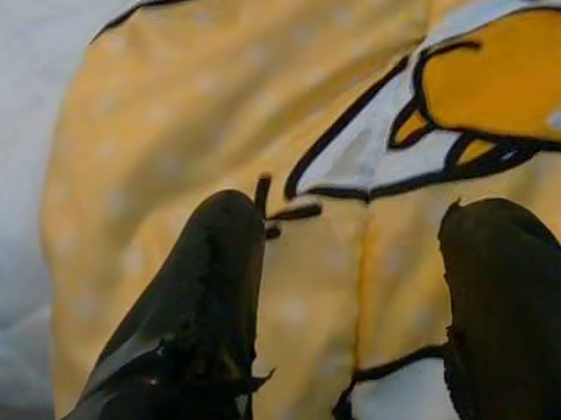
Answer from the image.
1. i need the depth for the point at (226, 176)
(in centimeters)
25.9
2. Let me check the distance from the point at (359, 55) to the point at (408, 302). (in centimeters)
12.9
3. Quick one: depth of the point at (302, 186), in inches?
9.7
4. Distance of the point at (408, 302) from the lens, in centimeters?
22.8
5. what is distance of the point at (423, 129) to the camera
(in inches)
9.7
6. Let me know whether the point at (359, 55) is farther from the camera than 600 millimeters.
No.
